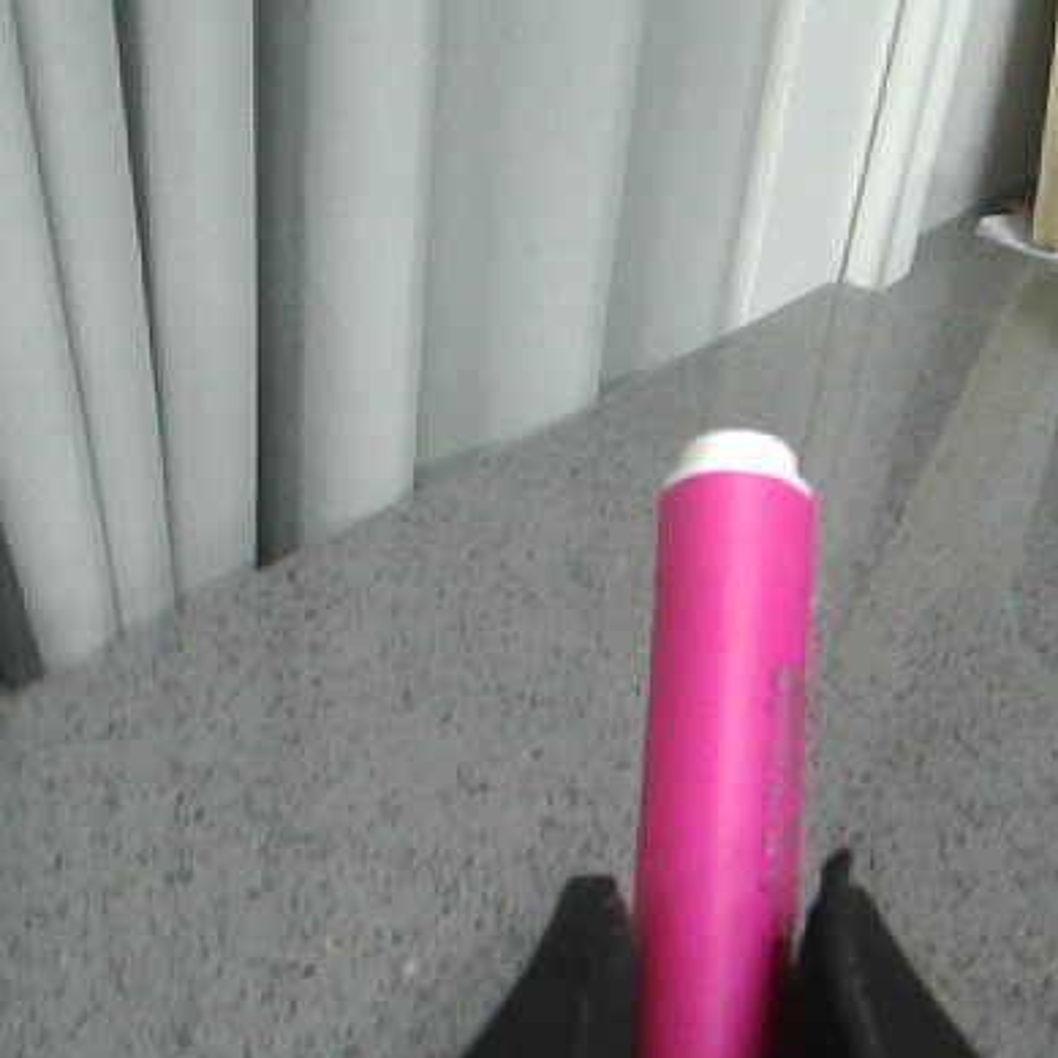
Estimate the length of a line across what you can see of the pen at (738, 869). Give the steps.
Physical size: about 1.4 cm
Opposite edges: (636, 865), (797, 872)
Size in pixels = sqrt((797 - 636)^2 + (872 - 865)^2) = 161 px
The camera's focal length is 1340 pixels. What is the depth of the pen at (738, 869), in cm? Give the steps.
Depth = focal length * physical size / size in pixels = 1340 * 1.4 / 161 = 11.7 cm
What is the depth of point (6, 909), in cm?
27.9
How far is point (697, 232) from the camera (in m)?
0.605
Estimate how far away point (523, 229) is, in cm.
49.7
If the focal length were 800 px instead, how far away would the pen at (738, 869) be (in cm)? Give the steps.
Depth = focal length * physical size / size in pixels = 800 * 1.4 / 161 = 7.0 cm
